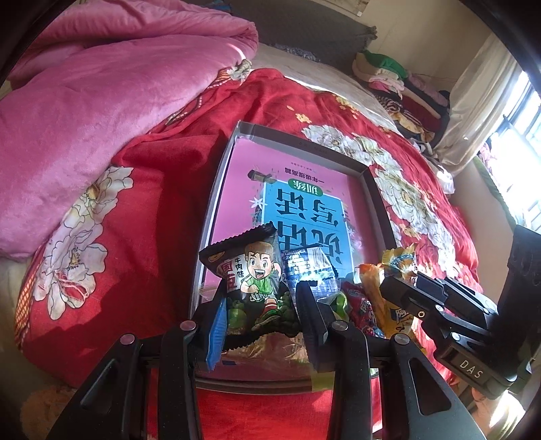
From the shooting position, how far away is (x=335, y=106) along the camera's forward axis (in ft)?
1.704

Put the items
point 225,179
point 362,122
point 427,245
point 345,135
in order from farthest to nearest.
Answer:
point 362,122, point 345,135, point 427,245, point 225,179

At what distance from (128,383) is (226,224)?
0.173 meters

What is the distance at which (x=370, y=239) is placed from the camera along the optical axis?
0.261m

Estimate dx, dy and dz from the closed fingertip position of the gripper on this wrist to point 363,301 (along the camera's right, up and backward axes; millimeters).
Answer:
(88, -27, -35)

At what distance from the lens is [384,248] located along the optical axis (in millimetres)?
248

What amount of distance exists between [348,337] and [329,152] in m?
0.292

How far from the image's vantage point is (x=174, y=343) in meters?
0.065

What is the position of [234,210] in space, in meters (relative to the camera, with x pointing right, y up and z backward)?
(-0.033, 0.023, -0.217)

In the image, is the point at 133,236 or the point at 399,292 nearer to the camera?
the point at 399,292

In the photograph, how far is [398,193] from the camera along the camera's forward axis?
1.169 ft

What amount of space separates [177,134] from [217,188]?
12.7 centimetres

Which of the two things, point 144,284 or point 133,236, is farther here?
point 133,236

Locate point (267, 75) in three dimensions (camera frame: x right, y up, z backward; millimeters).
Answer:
(4, 444, -472)

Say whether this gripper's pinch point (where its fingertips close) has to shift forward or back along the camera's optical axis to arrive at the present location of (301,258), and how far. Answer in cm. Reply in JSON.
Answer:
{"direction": "forward", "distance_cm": 5.2}

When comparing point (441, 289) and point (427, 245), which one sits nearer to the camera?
point (441, 289)

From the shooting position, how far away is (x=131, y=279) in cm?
15.3

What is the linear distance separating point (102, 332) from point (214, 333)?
5.14 inches

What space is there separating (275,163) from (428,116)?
1.908 metres

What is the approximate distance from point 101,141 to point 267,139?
22.2cm

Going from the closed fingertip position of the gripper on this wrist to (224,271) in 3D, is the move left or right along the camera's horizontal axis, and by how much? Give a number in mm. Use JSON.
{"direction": "left", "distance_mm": 22}

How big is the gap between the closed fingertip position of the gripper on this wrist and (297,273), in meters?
0.052

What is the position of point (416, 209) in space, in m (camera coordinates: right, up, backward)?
(0.314, 0.048, -0.353)

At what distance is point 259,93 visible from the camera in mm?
388

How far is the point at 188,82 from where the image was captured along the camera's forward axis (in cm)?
28.1

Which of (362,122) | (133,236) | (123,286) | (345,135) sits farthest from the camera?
(362,122)

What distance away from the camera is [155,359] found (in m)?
0.062
